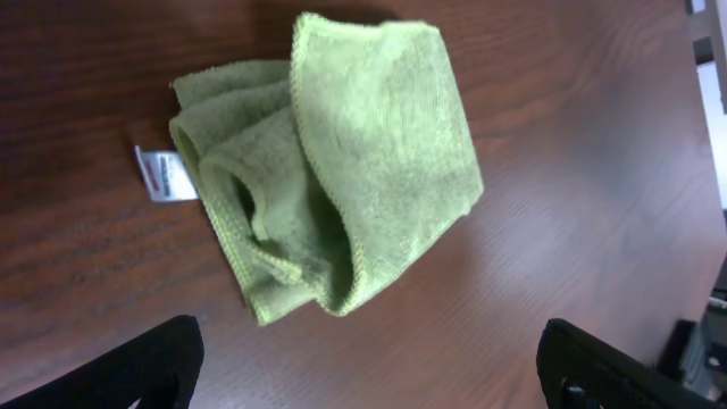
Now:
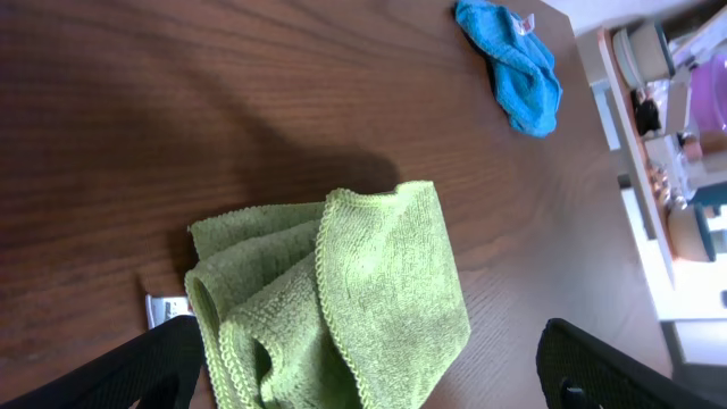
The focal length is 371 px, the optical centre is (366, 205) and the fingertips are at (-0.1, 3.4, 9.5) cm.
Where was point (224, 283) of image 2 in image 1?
[204, 129]
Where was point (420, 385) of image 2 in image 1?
[422, 234]
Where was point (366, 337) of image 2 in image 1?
[360, 186]
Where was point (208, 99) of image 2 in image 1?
out of view
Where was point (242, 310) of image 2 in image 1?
[218, 148]
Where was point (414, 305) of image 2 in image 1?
[417, 160]
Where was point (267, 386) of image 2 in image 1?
[260, 226]
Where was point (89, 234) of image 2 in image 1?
[68, 91]
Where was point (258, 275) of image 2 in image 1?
[242, 124]
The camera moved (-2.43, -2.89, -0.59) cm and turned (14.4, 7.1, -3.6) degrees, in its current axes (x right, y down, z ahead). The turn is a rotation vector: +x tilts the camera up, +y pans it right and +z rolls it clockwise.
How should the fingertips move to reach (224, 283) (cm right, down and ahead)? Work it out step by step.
Same point in image 1: (204, 129)
Lens distortion: small
Without the rotation = (204, 129) rotated by (-14.4, -7.1, 3.6) degrees = (153, 210)
Disparity in y = 210 − 283 = -73 px
Pixels from centre = 210 − 205 = 5 px
Depth = (focal length × move down − pixels from centre × move ahead) ÷ disparity = (371 × (-2.89) − 5 × (-0.59)) ÷ (-73) = (-1072.19 − (-2.95)) ÷ (-73) = -1069.24 ÷ (-73) = 14.6 cm
Right of the camera = (x − centre x) × depth ÷ focal length = (224 − 366) × 14.6 ÷ 371 = -5.6 cm
Down from the camera = (y − centre y) × depth ÷ focal length = (283 − 205) × 14.6 ÷ 371 = 3.1 cm
From the fingertips = (right, down, depth) − fingertips = (-5.6, 3.1, 14.6) − (-0.1, 3.4, 9.5) = (-5.5, -0.3, 5.1) cm
Between the fingers? no
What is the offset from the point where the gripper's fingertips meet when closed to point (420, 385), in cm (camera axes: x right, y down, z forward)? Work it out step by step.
Same point in image 1: (422, 234)
Lens distortion: small
Without the rotation = (422, 234) rotated by (-14.4, -7.1, 3.6) degrees = (372, 333)
Disparity in y = 333 − 385 = -52 px
Pixels from centre = 333 − 205 = 128 px
Depth = (focal length × move down − pixels from centre × move ahead) ÷ disparity = (371 × (-2.89) − 128 × (-0.59)) ÷ (-52) = (-1072.19 − (-75.52)) ÷ (-52) = -996.67 ÷ (-52) = 19.2 cm
Right of the camera ≈ 2.9 cm
Down from the camera ≈ 9.4 cm
From the fingertips = (right, down, depth) − fingertips = (2.9, 9.4, 19.2) − (-0.1, 3.4, 9.5) = (3.0, 6.0, 9.7) cm
Between the fingers? no
